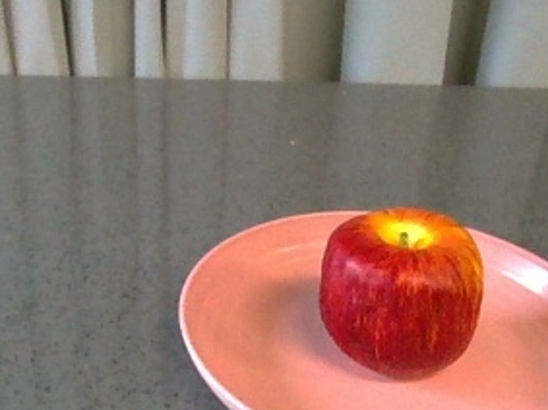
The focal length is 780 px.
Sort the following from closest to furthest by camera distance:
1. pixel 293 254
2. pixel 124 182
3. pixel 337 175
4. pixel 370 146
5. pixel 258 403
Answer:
pixel 258 403 < pixel 293 254 < pixel 124 182 < pixel 337 175 < pixel 370 146

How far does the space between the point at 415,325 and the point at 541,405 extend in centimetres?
7.0

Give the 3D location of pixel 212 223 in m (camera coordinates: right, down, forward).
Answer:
(-0.039, 0.012, 0.476)

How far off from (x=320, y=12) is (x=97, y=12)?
0.21 metres

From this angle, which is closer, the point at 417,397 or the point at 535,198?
the point at 417,397

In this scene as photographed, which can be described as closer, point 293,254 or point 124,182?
point 293,254

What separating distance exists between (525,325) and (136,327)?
18.6 centimetres

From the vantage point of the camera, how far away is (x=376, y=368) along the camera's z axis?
0.33m

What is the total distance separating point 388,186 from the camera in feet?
1.78

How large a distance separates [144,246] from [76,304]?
69mm

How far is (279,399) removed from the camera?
1.062 ft

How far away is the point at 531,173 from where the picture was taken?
0.58 metres

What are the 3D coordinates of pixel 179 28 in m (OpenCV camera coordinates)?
(-0.087, -0.160, 0.707)

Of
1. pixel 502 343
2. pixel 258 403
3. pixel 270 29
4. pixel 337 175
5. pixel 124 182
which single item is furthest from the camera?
pixel 270 29

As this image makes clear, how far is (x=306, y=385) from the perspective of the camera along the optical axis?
0.34 m

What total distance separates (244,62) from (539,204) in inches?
12.27

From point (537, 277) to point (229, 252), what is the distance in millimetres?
153

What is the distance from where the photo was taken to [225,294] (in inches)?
14.70

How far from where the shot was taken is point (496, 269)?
409mm

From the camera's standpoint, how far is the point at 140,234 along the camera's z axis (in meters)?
0.46

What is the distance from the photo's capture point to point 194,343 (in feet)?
1.04

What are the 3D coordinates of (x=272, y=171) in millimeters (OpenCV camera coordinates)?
(-2, -24, 553)

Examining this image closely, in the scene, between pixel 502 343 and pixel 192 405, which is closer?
pixel 192 405
